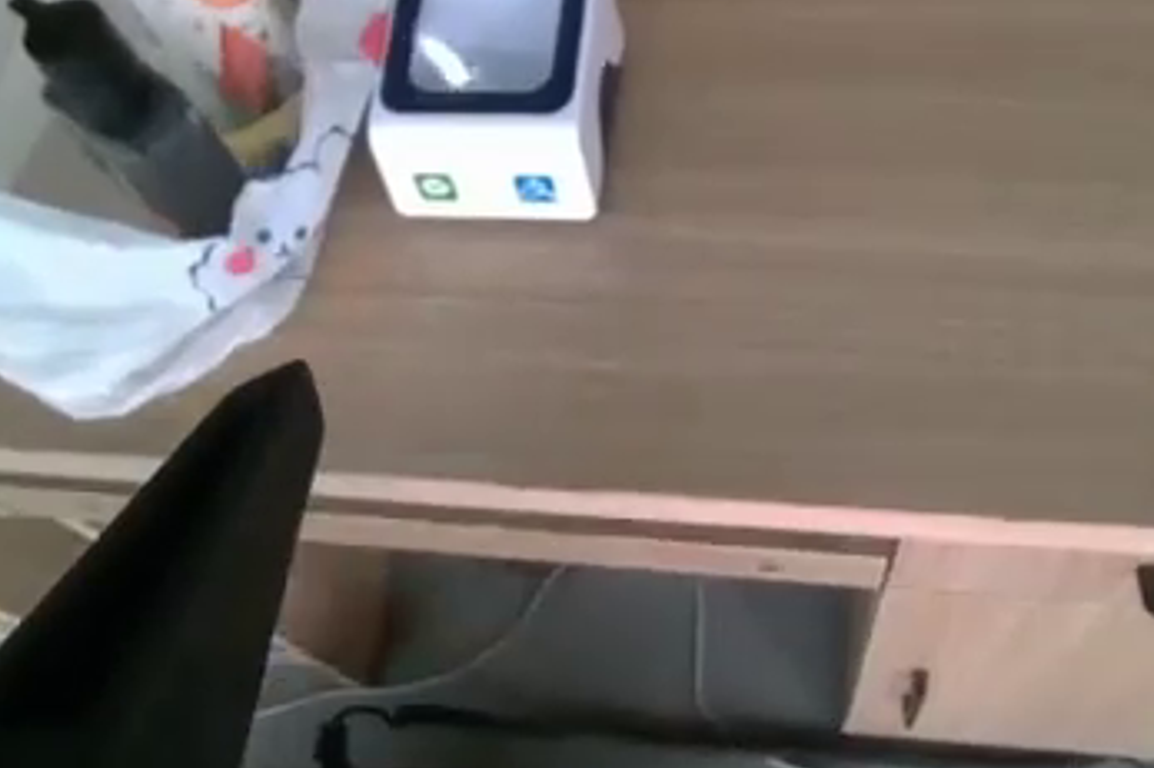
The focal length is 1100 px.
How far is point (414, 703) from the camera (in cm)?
114.0
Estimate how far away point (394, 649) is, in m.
1.165
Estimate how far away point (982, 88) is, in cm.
50.2
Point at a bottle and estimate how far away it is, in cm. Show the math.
Pixel: (151, 141)
Opposite edges: (88, 146), (160, 77)
Size in the image = √((160 − 88)² + (146 − 77)²) = 100 px
Actual size ≈ 3.8 cm
Distance = focal length × actual size ÷ size in the image = 1100 × 3.8 ÷ 100 = 41.8 cm
